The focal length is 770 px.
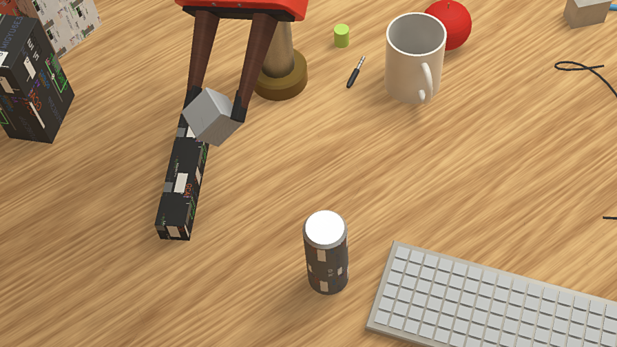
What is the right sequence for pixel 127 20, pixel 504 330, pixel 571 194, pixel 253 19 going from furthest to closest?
pixel 127 20, pixel 571 194, pixel 504 330, pixel 253 19

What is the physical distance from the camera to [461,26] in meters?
1.167

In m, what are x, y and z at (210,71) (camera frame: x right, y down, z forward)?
(-0.156, -0.161, 1.223)

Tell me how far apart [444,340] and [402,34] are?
465mm

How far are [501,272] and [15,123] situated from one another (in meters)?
0.721

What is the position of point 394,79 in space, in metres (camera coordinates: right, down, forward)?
(0.127, -0.139, 1.139)

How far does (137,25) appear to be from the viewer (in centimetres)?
129.0

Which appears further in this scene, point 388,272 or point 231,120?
point 388,272

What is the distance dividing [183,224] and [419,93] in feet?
1.299

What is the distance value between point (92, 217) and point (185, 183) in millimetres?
145

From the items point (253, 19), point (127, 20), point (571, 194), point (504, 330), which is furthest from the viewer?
point (127, 20)

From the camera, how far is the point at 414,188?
1.082m

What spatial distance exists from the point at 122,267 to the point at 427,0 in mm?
660

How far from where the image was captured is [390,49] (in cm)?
109.9

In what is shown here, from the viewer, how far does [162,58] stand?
1.245 metres

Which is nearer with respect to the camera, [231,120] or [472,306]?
[231,120]

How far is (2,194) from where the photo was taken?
111.4 centimetres

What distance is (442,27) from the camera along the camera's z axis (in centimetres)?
110.6

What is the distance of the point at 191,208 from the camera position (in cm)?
105.6

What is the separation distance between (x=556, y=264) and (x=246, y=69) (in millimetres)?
497

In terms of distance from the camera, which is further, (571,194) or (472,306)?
(571,194)

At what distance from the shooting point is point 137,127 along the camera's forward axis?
3.836ft

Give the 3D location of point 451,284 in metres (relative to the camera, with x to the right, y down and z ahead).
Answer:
(0.181, 0.141, 0.979)
